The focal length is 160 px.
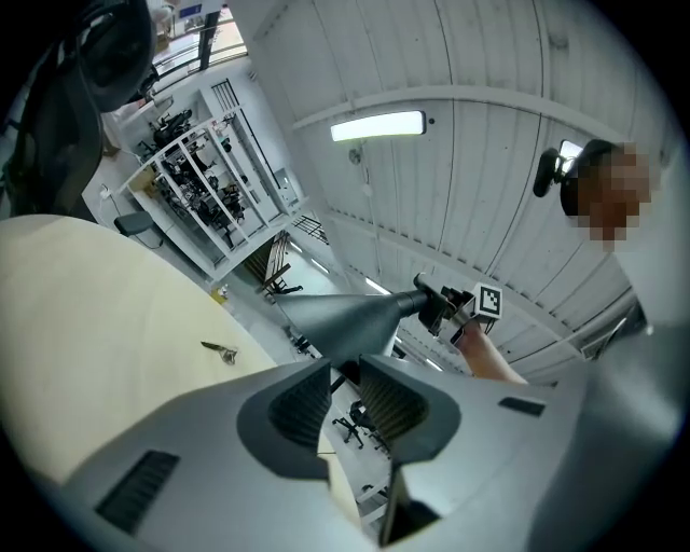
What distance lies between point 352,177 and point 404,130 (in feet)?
4.994

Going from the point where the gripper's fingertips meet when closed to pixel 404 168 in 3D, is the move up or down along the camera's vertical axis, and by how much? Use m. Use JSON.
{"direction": "up", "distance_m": 1.389}

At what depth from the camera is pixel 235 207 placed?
350.6 cm

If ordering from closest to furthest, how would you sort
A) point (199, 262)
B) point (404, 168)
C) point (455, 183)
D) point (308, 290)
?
point (455, 183), point (404, 168), point (199, 262), point (308, 290)

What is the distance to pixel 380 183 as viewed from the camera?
7.195 ft

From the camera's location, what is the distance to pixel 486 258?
5.450 ft

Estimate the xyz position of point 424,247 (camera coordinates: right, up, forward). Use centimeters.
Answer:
(123.3, 45.3, 234.5)

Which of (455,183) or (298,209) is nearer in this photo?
(455,183)

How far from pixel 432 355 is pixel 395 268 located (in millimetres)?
3753

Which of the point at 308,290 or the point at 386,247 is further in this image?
the point at 308,290

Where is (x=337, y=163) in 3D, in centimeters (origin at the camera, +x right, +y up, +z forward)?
(-10.8, 195.0, 246.3)

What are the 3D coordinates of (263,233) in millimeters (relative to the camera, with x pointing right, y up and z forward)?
(-1561, 840, 2910)

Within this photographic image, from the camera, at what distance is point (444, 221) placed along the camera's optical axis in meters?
1.836

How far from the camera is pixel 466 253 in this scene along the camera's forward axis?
188.4 cm

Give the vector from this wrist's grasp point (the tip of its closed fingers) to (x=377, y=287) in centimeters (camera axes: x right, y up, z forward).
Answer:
(76.1, -19.1, 356.5)

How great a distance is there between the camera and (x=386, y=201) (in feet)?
7.711

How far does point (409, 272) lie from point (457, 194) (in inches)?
75.62

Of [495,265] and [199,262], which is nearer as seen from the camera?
[495,265]

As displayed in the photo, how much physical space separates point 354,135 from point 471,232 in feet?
5.757

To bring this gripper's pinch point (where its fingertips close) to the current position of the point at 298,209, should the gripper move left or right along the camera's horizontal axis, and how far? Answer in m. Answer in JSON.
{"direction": "left", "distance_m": 0.890}

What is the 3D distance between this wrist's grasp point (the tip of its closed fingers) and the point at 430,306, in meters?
0.281

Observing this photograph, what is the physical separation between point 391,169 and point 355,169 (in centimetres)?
70.2

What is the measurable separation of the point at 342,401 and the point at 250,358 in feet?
12.787

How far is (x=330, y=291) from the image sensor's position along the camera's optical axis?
17.684 feet

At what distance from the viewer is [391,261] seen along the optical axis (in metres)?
3.419

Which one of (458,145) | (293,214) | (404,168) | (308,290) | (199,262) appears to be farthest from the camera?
(308,290)

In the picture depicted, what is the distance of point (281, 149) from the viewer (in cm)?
627.5
